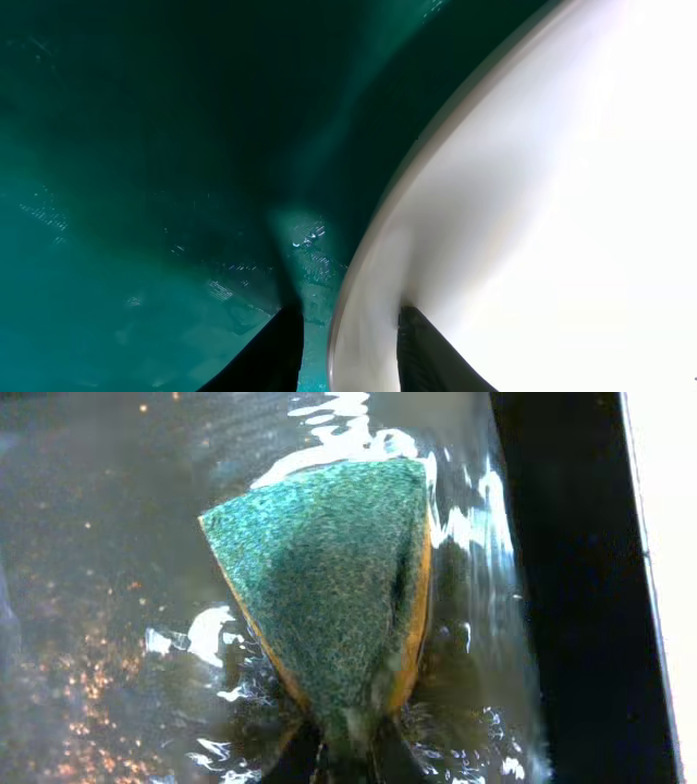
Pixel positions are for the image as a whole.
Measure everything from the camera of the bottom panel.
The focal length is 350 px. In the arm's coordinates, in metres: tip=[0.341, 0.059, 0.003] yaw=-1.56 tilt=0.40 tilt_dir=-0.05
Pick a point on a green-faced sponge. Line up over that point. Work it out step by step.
Green-faced sponge: pixel (326, 588)
Where the gripper would land: (343, 706)
Gap right in the picture: about -0.005 m
Gap up in the picture: about 0.034 m
Picture right, in the arm's axes = (cos(yaw), sin(yaw)) = (cos(-1.56), sin(-1.56)) = (0.011, -1.000)
Picture up, in the arm's axes = (-sin(yaw), cos(yaw)) = (1.000, 0.011)
Move = gap right * picture right + gap up * picture up = -0.005 * (0.011, -1.000) + 0.034 * (1.000, 0.011) = (0.034, 0.005) m
Goal = tip + move = (0.341, 0.059) + (0.034, 0.005) = (0.375, 0.064) m
Length of the move = sqrt(0.034^2 + 0.005^2) = 0.034 m
Lined up to begin with (within 0.02 m)? 0.034 >= 0.02, so no
